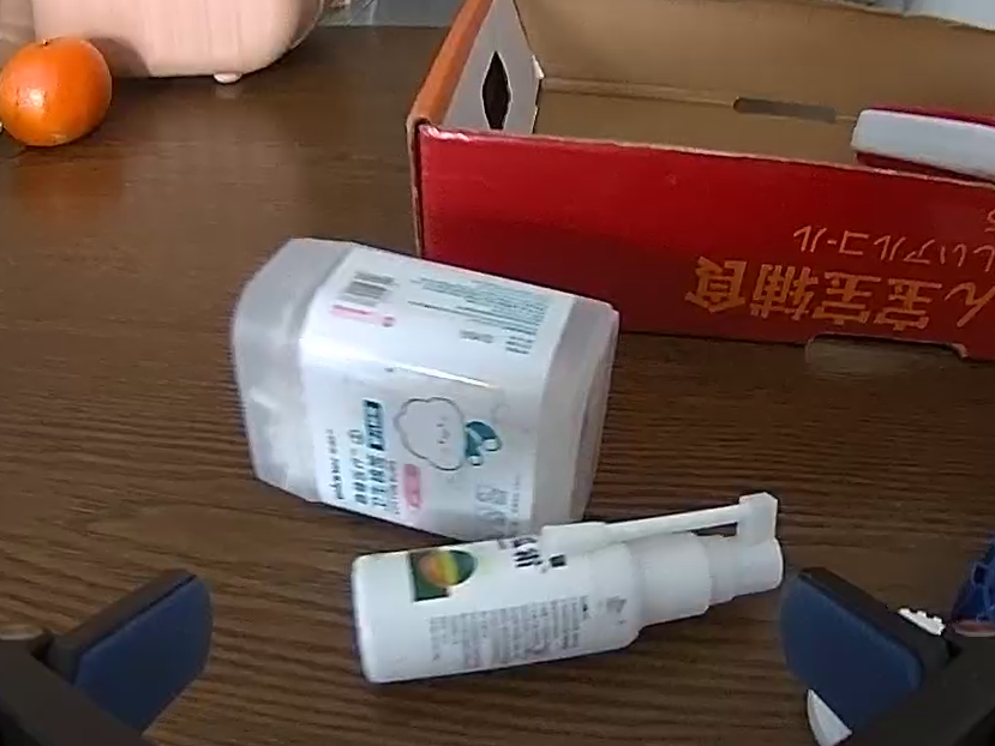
**Question:** Should the orange @ 54,90 be moved right or left so that it lands in the horizontal middle of the photo?
**Answer:** right

**Question:** Can you confirm whether the white spray bottle is wider than 6.6 cm? Write 1 for yes and 0 for no.
**Answer:** 0

**Question:** The orange @ 54,90 is the target. Which way does the red cardboard box @ 673,101 have to move in the image to reach it, right or left?
**Answer:** left

**Question:** Picture-wise, is the orange @ 54,90 up or down from the white spray bottle?
**Answer:** up

**Question:** Along the camera's depth axis, is the white spray bottle closer or farther than the red cardboard box @ 673,101?
**Answer:** closer

